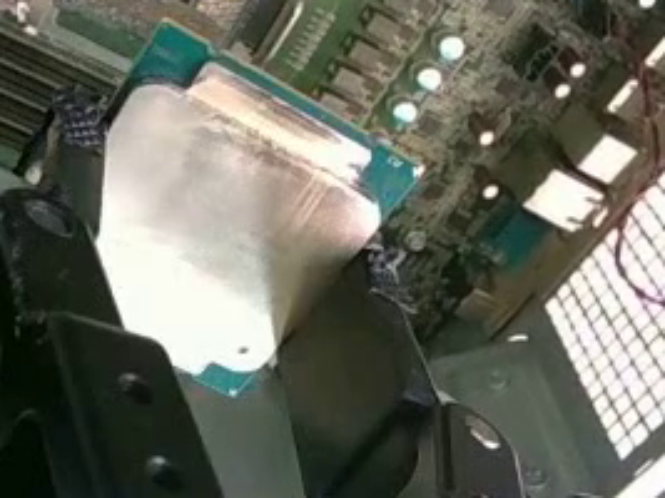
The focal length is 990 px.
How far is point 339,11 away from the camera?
33.0 cm

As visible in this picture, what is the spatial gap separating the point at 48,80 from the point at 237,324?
0.205 m

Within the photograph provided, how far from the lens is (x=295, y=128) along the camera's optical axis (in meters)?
0.149

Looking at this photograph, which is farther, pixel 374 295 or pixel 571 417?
pixel 571 417

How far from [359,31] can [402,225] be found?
80mm

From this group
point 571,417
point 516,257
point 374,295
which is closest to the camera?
point 374,295

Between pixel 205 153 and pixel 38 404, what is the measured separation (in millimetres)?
66

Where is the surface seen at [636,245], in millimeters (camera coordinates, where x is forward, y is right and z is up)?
(334, 94, 1)

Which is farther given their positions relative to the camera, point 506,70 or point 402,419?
point 506,70

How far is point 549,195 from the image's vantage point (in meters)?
0.346

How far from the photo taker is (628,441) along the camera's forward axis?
0.991 feet

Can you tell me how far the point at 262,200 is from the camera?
5.77 inches

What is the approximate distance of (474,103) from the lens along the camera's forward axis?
0.355 m

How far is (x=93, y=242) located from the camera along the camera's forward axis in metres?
0.110

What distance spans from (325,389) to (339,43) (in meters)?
0.215

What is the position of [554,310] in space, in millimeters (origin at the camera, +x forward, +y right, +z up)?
(357, 74, -21)

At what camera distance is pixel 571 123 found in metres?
0.353

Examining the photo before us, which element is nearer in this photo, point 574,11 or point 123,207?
point 123,207

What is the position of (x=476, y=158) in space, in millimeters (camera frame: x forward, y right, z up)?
(367, 50, 32)

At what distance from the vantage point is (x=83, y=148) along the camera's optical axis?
0.131 metres

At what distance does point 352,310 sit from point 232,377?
23mm

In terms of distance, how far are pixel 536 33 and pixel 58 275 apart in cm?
27.0

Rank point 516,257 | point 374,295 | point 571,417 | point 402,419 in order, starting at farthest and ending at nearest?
point 516,257 → point 571,417 → point 374,295 → point 402,419
